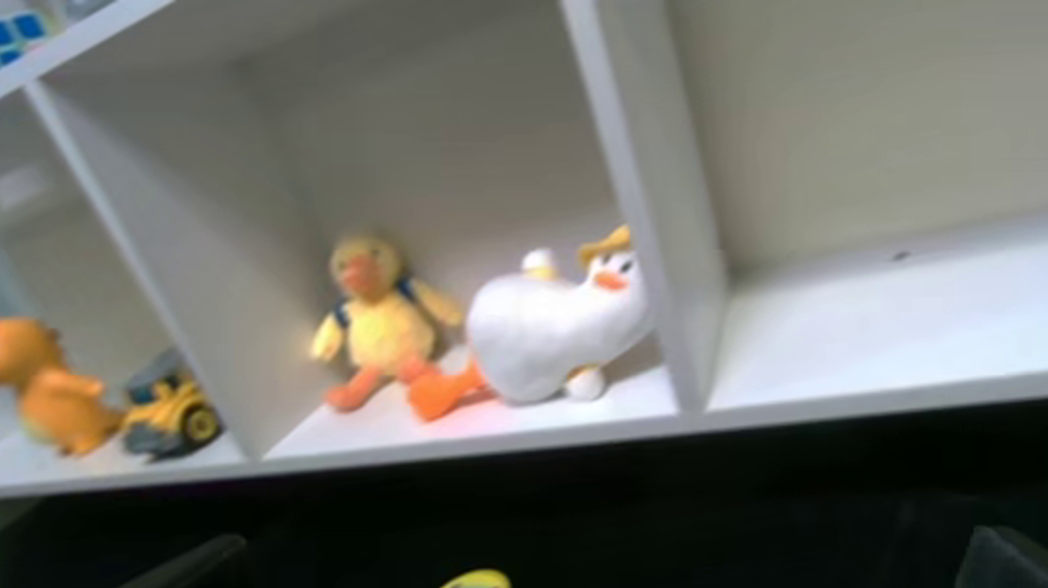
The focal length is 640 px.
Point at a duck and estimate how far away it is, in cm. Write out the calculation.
Pixel: (552, 325)
Opposite edges: (508, 276), (543, 398)
Apparent size = √((543 - 508)² + (398 - 276)²) = 127 px
Actual size ≈ 7.5 cm
Distance from the camera = focal length · actual size / apparent size = 640 · 7.5 / 127 = 37.8 cm
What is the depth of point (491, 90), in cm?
45.2
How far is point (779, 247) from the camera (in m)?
0.468
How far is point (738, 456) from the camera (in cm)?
42.1
